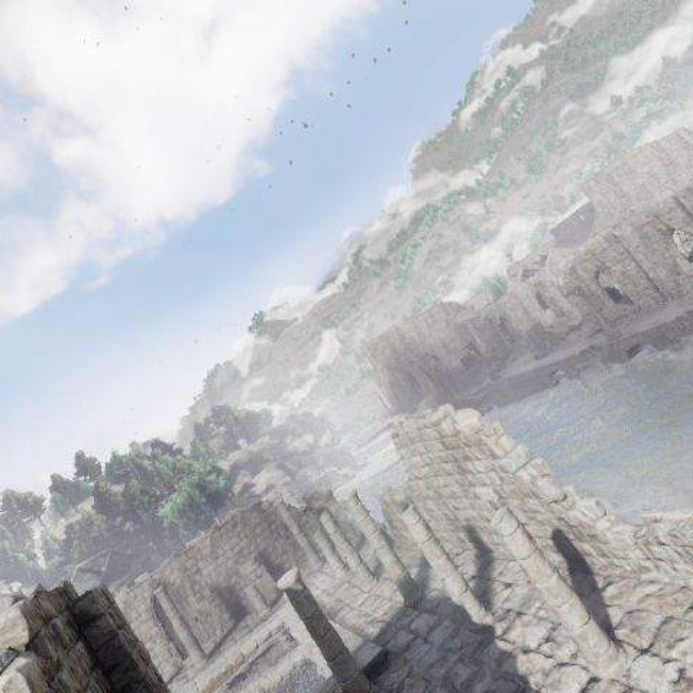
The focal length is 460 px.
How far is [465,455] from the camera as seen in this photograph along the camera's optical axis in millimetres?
13664

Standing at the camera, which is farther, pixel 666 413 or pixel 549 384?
pixel 549 384

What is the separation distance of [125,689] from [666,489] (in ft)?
67.4

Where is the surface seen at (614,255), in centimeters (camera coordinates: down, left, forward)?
(-722, -2114, 3897)

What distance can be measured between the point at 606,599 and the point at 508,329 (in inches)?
2255

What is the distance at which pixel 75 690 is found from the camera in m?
4.80

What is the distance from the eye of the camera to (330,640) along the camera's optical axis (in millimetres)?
10555

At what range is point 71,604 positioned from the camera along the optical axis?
6.39m

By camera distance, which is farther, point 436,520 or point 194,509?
point 194,509

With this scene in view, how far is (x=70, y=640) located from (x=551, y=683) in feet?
29.1

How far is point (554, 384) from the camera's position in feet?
138

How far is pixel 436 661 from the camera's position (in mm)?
11868

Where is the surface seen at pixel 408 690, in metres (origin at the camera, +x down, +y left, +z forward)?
(8.40, -1.45, 11.46)

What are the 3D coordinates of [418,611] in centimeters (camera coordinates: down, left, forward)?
(817, -215, 1451)

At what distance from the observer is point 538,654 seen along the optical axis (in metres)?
10.3

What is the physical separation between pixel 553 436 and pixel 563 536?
21794mm

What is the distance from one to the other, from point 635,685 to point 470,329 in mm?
72791

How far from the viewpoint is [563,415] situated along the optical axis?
34.5m

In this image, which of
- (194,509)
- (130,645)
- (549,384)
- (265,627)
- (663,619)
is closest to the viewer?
(130,645)

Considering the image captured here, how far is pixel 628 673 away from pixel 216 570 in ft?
68.7

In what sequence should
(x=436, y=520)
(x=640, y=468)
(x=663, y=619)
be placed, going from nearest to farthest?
1. (x=663, y=619)
2. (x=436, y=520)
3. (x=640, y=468)

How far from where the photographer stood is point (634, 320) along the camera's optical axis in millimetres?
38070

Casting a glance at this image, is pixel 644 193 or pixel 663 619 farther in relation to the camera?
pixel 644 193
